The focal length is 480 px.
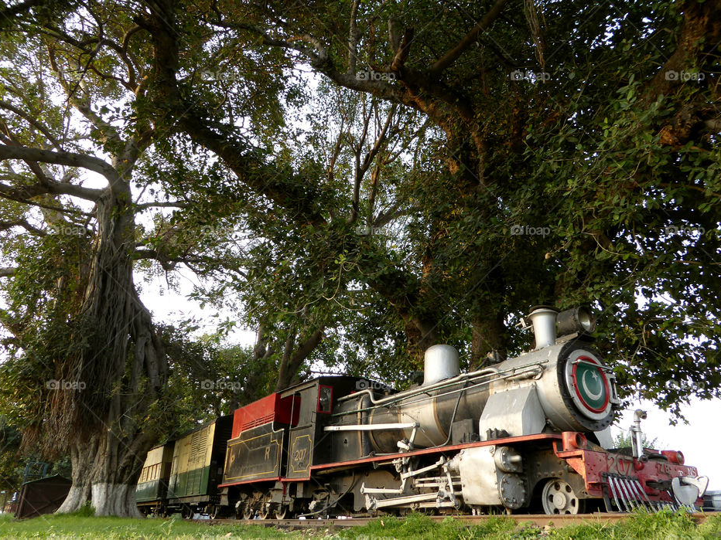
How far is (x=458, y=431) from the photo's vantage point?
7015 mm

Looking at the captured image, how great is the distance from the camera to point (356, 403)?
9719 millimetres

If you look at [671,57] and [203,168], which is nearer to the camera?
[671,57]

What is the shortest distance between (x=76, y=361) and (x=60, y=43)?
30.4 feet

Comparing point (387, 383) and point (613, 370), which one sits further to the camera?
point (387, 383)

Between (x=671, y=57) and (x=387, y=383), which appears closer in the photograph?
(x=671, y=57)

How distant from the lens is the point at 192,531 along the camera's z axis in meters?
6.16

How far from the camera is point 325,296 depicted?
9.60m

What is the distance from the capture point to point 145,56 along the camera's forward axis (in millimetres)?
11243

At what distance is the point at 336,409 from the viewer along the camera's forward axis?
10.1 m

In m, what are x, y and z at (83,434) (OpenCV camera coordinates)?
(-8.07, 4.80, 14.09)

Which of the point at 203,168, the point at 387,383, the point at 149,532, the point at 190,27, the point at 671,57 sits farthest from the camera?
the point at 387,383

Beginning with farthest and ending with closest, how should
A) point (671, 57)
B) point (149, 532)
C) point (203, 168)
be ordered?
point (203, 168), point (671, 57), point (149, 532)

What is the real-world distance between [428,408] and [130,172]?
1144 cm

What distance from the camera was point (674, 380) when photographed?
30.9ft

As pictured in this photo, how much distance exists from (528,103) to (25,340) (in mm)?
13883

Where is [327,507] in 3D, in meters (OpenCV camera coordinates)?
(-0.63, 4.58, 9.30)

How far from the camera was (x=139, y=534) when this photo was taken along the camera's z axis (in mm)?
5347

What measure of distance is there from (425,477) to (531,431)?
2124mm

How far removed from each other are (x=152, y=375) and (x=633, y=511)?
14.1 metres

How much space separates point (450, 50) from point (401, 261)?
4.56 meters

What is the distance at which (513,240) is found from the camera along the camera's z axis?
10.2 meters

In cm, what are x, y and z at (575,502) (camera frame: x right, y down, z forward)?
(249, 269, 559)
